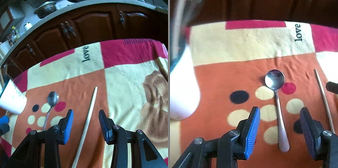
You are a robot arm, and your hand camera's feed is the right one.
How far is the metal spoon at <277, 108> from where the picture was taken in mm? Approximately 216 millimeters
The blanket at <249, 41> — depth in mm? Approximately 284 millimeters
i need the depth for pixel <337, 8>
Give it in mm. Approximately 605 millimeters
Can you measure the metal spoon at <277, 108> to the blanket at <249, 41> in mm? Approximately 171 millimeters
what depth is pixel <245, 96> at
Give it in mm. Approximately 229 millimeters
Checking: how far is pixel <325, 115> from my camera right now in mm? Approximately 210 millimeters
